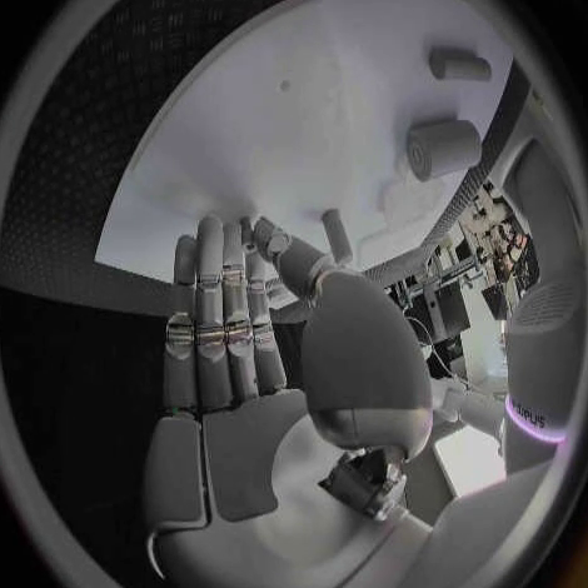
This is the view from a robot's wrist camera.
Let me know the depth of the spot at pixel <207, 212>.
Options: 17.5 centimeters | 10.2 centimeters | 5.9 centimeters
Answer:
10.2 centimeters
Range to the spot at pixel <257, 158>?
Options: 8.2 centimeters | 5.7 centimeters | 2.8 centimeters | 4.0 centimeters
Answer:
8.2 centimeters
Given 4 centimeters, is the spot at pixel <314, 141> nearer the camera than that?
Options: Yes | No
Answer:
No
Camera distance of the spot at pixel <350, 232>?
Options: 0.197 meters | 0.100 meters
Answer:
0.197 meters
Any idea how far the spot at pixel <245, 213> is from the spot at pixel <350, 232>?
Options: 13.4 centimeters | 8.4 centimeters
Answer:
13.4 centimeters
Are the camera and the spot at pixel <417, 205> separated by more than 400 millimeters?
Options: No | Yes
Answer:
No
